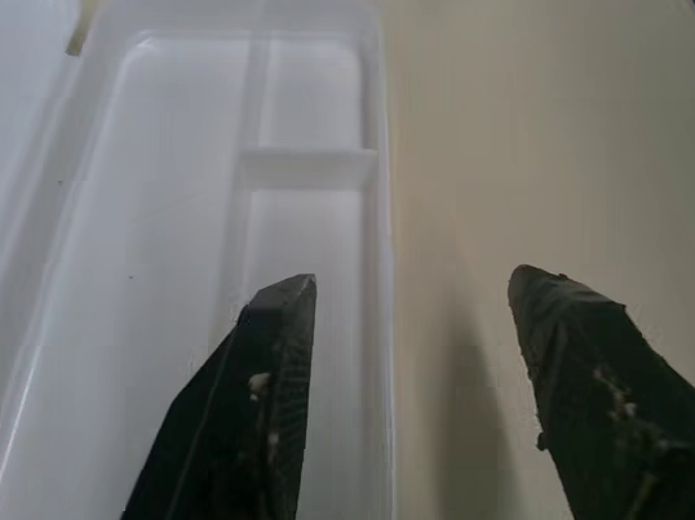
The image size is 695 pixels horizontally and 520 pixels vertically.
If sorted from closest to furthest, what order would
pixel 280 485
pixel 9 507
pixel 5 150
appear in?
pixel 280 485 < pixel 9 507 < pixel 5 150

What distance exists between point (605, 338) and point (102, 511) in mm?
98

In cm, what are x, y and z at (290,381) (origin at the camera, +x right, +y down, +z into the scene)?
(-0.8, 1.8, 7.6)

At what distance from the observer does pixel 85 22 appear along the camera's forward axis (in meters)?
0.163

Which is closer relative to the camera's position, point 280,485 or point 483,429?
point 280,485

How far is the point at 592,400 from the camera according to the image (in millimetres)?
68

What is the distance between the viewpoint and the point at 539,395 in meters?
0.095

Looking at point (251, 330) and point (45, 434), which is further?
point (45, 434)

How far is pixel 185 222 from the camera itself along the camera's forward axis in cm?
13.0

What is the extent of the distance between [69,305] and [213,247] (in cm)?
3.5

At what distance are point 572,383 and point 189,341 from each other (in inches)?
3.22

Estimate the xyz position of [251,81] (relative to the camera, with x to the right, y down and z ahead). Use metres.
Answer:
(-0.029, -0.053, 0.152)

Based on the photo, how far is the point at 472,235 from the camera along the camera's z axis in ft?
0.446

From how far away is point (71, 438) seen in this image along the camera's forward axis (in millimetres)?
108

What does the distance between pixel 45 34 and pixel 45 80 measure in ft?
0.048

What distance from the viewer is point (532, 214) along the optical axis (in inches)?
5.49

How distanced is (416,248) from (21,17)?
12.1cm

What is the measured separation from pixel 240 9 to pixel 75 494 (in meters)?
0.144

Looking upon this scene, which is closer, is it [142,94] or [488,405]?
[488,405]

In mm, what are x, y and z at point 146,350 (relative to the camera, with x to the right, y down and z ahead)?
(-45, 20, 116)

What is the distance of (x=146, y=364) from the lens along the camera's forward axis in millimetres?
115

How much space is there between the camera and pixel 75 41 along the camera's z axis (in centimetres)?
14.9

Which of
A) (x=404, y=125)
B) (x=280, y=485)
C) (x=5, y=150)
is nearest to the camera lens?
(x=280, y=485)
